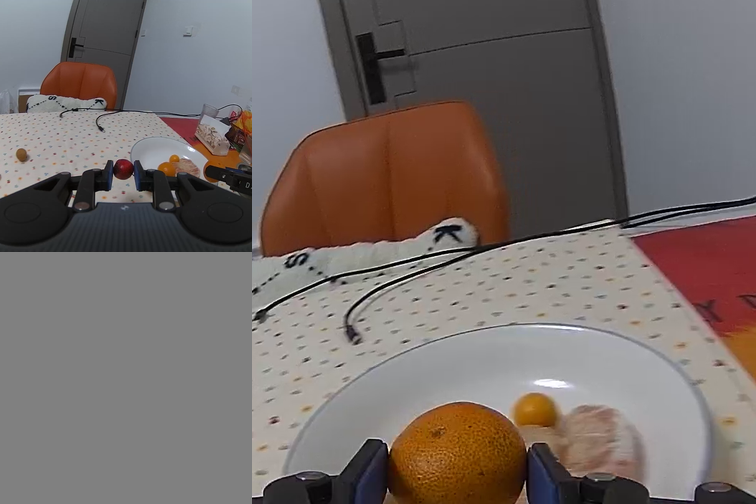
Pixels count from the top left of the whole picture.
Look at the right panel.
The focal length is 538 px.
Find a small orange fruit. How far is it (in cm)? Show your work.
Location: (533, 409)
Edge pixels: (512, 410), (558, 410)
Size in pixels = 558 - 512 = 46 px
Actual size ≈ 2.5 cm
Depth = focal length · actual size / size in pixels = 538 · 2.5 / 46 = 29.2 cm
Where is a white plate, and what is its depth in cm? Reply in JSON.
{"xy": [632, 368], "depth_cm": 28.5}
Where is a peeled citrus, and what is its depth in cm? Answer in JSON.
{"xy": [603, 447], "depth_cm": 24.1}
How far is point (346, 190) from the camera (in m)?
0.950
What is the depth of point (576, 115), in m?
1.680
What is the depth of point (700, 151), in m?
1.200
